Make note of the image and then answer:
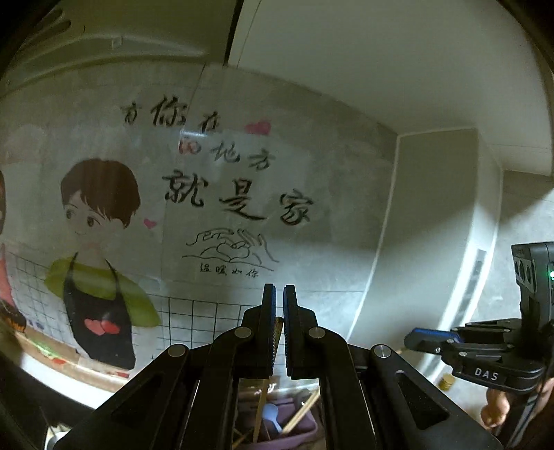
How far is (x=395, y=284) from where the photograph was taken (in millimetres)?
357

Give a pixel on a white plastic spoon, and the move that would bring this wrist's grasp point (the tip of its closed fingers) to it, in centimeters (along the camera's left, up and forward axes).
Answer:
(270,413), offset (1.4, -31.0, 17.0)

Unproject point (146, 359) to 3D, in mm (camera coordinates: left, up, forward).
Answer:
(263, -251, 311)

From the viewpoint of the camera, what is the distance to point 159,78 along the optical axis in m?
0.22

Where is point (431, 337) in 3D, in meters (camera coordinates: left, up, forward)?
(-0.138, -0.093, 0.137)

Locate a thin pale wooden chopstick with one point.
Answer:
(264,392)

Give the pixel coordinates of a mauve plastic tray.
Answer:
(306, 428)

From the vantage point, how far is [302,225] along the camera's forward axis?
34.9 centimetres

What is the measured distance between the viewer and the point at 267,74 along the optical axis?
0.884ft

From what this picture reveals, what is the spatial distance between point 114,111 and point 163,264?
0.26 metres

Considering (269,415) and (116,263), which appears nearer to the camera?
(116,263)

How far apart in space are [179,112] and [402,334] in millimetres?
523

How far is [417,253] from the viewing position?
0.32m

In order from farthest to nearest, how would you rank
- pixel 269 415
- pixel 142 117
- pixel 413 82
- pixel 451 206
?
pixel 269 415
pixel 451 206
pixel 142 117
pixel 413 82

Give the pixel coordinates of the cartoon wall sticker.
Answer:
(100,221)

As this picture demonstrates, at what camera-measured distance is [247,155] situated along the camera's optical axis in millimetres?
297

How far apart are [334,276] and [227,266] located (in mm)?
202

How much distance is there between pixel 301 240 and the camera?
0.35 meters

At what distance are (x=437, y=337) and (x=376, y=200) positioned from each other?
304 millimetres

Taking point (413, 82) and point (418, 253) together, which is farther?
point (418, 253)

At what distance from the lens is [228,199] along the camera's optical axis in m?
0.30
